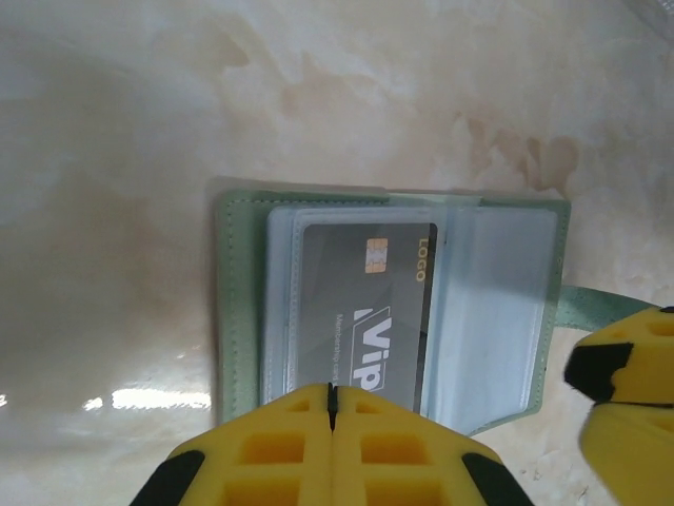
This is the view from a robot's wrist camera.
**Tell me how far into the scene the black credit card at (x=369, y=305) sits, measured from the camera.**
Approx. 13.5 cm

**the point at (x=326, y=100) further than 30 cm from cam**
No

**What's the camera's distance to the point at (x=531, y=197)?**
Approx. 18.1 cm

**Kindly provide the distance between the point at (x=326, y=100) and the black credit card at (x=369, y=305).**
Approx. 6.5 cm

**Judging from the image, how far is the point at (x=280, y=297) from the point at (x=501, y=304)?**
Approx. 10.3 cm

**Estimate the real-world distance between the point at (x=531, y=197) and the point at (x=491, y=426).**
Approx. 10.6 cm

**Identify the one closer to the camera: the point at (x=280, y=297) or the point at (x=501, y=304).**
The point at (x=280, y=297)

